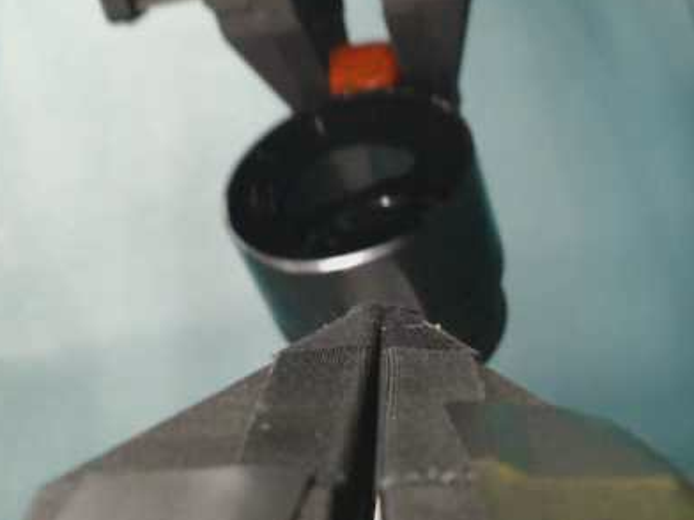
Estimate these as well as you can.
- distance camera to pixel column 177, row 7 (millimetres): 598
- distance camera to pixel column 282, row 107 (millimetres): 530
- distance camera to pixel column 597, row 209 (millimetres): 452
- distance camera to pixel column 675, row 197 (millimetres): 447
- distance camera to pixel column 100, row 122 (millimetres): 554
- distance camera to pixel column 154, row 305 (millimetres): 473
- pixel column 569, row 397 observed depth (millimetres): 400
